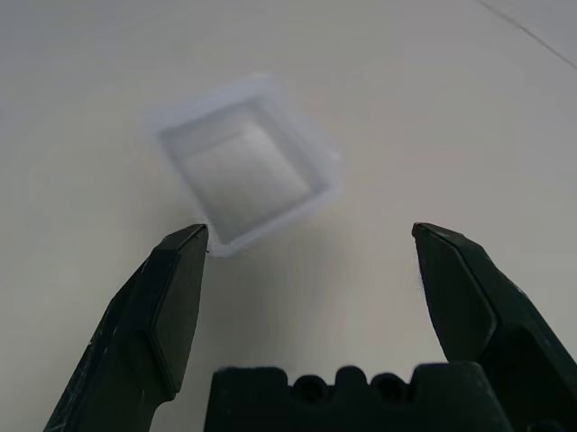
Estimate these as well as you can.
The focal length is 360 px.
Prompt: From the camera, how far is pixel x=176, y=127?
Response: 29.8 centimetres.

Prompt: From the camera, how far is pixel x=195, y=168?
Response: 27.7 centimetres.

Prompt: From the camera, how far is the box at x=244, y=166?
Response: 28.4 centimetres.

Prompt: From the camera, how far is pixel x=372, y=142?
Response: 30.8 centimetres.

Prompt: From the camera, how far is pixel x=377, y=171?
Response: 29.3 centimetres.

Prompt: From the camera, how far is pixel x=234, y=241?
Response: 24.9 centimetres.

